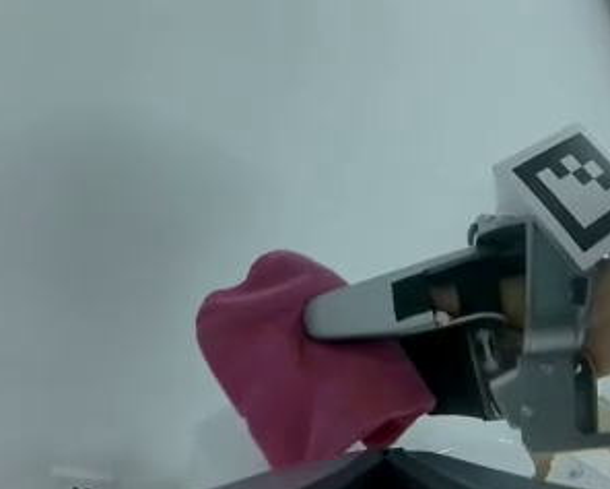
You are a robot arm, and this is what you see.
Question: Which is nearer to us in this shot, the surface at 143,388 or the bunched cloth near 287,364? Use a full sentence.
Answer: In the depth comparison of the surface at 143,388 and the bunched cloth near 287,364, the closer one is the bunched cloth near 287,364.

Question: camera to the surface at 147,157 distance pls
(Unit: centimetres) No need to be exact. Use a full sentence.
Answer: The surface at 147,157 has a depth from the camera of 35 centimetres.

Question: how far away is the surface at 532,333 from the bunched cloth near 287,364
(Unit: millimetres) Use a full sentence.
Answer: The distance separating the bunched cloth near 287,364 and the surface at 532,333 is roughly 127 millimetres.

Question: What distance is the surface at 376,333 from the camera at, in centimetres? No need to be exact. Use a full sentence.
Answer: Measured from the camera, the surface at 376,333 is 15 centimetres away.

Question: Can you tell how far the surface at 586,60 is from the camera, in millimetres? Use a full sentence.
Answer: The camera is separated from the surface at 586,60 by 790 millimetres.

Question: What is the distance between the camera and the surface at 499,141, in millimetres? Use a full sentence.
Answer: Along the camera's viewing axis, the surface at 499,141 is 599 millimetres out.

